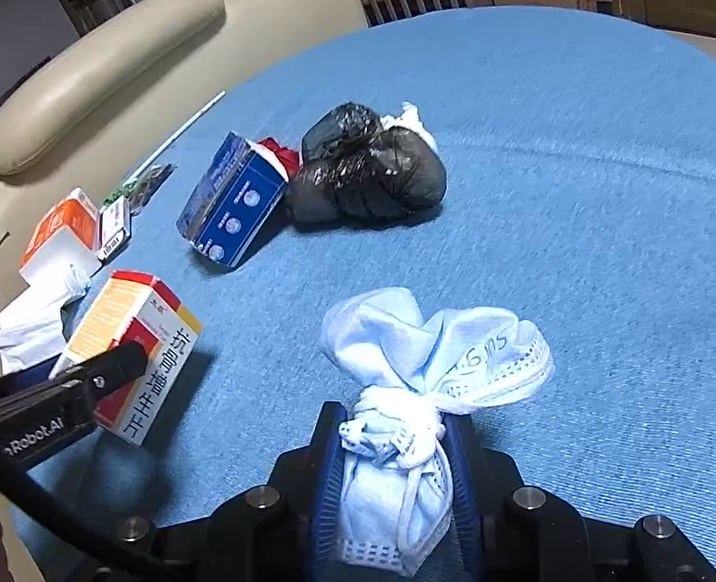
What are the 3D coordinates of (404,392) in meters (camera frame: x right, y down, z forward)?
(0.012, 0.027, 0.115)

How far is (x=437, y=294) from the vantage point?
234mm

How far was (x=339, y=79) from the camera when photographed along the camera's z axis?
537 millimetres

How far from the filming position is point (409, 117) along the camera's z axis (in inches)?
12.49

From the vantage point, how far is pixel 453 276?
0.24 meters

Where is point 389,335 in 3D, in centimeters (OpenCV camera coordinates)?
(0.9, 1.2, 11.7)

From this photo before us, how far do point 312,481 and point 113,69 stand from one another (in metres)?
0.74

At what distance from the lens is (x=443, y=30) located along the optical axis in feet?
1.80

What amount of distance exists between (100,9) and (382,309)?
5.07 metres

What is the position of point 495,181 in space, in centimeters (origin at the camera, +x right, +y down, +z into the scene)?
(9.3, -7.5, 28.0)

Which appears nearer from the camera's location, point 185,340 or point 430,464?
point 430,464

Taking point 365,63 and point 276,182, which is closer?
point 276,182

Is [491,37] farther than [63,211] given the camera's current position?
Yes

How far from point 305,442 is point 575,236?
0.18 m

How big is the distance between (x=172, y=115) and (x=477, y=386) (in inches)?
30.34

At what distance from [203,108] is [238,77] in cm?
9.6

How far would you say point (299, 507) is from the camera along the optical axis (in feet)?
0.25

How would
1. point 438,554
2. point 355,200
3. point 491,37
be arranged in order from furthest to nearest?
point 491,37, point 355,200, point 438,554

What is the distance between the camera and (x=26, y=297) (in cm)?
39.2

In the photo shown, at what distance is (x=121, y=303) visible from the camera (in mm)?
206

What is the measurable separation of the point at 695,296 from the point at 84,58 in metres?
0.81

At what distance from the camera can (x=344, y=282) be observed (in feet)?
0.88

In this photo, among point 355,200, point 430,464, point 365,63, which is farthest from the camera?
point 365,63
